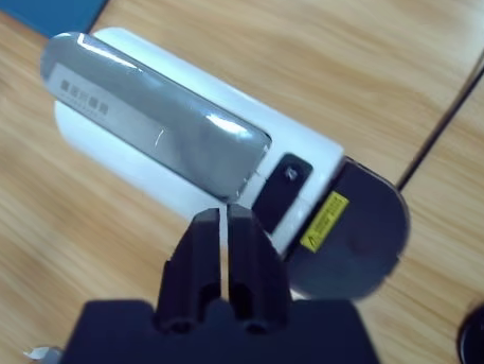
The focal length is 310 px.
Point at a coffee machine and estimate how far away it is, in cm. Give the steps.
Location: (167, 137)
Endpoints: (49, 43), (393, 267)
Span in pixels = √((393 - 49)² + (267 - 43)²) = 411 px
Real span ≈ 28.4 cm
Distance from the camera = focal length × real span / span in pixels = 310 × 28.4 / 411 = 21.4 cm
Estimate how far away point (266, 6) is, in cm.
41.6
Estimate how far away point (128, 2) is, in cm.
45.1
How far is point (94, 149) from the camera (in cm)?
22.7
